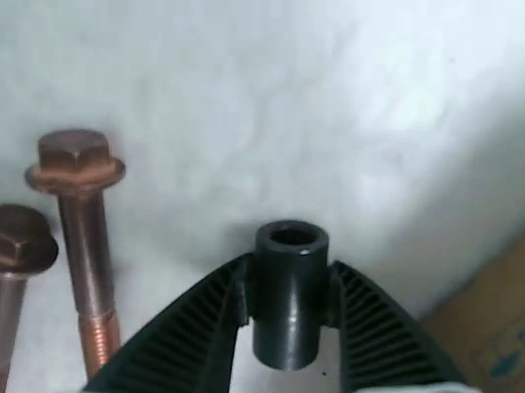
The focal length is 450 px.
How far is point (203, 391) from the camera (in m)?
0.086
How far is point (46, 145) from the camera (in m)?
0.098
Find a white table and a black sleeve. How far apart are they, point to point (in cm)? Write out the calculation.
White table: at (314, 87), depth ≈ 10.2 cm
Black sleeve: at (289, 296), depth ≈ 11.8 cm
Gap across the image ≈ 5.1 cm
Depth gap = 11.8 − 10.2 = 1.6 cm
Distance = √(gap across the image² + depth gap²) = √(5.1² + 1.6²) = 5.3 cm
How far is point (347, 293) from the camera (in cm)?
11.2
